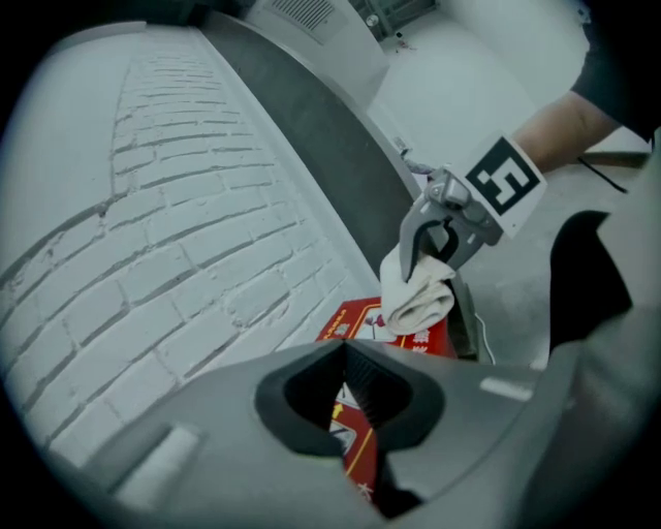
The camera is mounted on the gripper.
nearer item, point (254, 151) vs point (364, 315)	Point (364, 315)
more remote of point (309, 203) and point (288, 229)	Point (309, 203)
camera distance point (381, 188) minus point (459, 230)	20.3 cm
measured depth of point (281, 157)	39.7 cm
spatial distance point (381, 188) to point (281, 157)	30.6 cm
